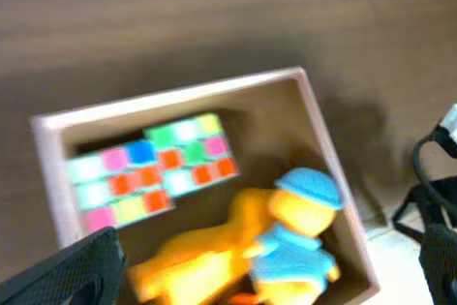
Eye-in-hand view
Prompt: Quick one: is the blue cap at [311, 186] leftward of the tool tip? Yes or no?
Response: No

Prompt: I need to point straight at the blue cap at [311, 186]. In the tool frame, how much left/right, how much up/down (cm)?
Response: The in-plane displacement from the gripper axis to the blue cap at [311, 186] amounts to 2.8 cm right and 6.9 cm down.

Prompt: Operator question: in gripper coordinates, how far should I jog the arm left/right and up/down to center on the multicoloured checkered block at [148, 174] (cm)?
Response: In gripper coordinates, pointing the fingers straight at the multicoloured checkered block at [148, 174] calls for a shift of 9.5 cm left and 6.2 cm down.

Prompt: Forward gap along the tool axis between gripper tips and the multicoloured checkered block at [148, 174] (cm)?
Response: Along the tool axis, the multicoloured checkered block at [148, 174] sits beyond the tool tip by 12.8 cm.

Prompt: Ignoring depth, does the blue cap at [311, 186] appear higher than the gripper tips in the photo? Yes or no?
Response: Yes.

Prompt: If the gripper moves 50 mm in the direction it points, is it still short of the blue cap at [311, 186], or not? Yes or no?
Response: Yes

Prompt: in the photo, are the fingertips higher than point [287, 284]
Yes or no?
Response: Yes.

